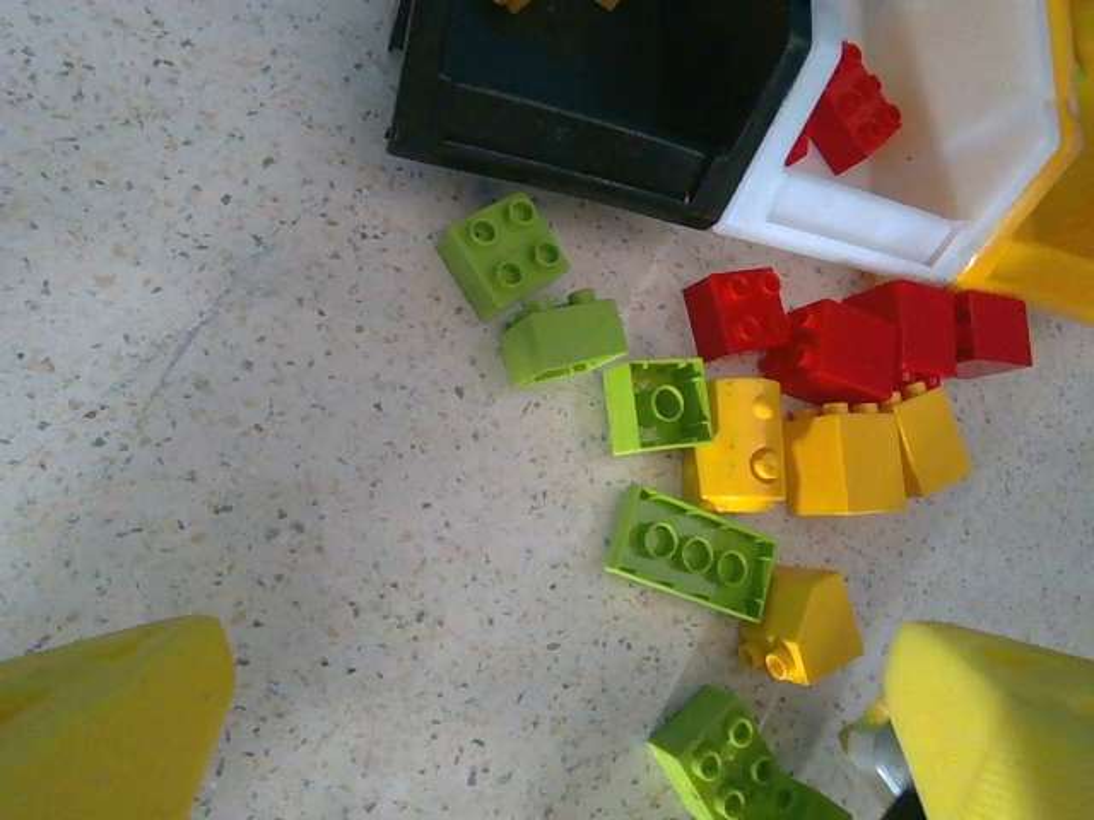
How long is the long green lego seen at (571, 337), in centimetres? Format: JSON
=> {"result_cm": 4.1}
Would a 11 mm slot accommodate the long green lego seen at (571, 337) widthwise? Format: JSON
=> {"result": false}
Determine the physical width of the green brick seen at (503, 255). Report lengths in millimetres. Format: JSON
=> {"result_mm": 35}
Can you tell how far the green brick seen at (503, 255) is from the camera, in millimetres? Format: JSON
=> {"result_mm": 220}
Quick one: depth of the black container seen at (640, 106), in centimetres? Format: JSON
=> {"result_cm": 26.8}
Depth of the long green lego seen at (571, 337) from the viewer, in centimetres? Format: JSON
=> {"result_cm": 21.3}
